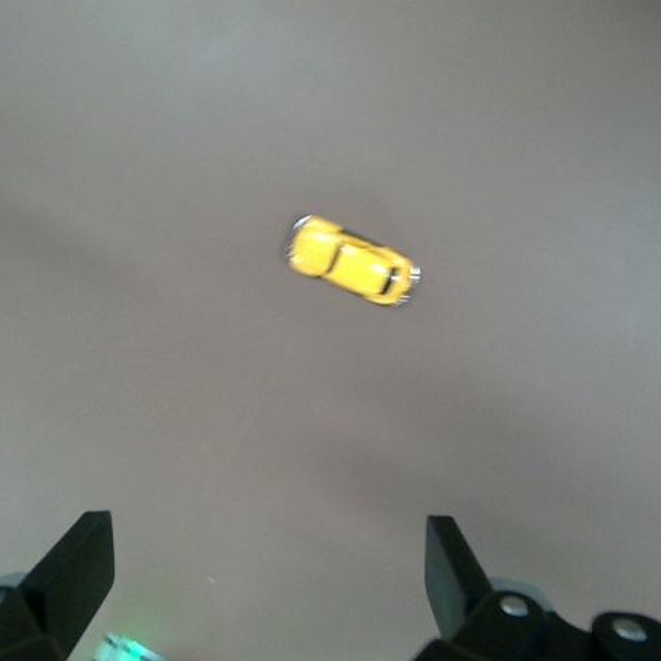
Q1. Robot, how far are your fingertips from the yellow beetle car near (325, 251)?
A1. It's 0.302 metres.

